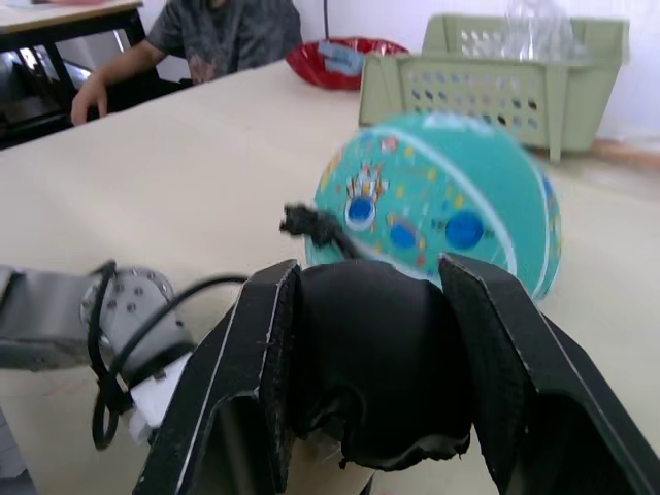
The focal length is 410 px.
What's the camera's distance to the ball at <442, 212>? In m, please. 0.222 m
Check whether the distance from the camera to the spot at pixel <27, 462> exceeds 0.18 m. yes
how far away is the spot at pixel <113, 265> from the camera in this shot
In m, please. 0.281 m
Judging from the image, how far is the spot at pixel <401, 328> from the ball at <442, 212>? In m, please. 0.156 m
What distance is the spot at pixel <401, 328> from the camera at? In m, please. 0.077 m
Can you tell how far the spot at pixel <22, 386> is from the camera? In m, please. 0.312 m
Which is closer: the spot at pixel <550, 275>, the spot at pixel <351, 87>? the spot at pixel <550, 275>
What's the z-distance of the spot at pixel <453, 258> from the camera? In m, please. 0.088 m
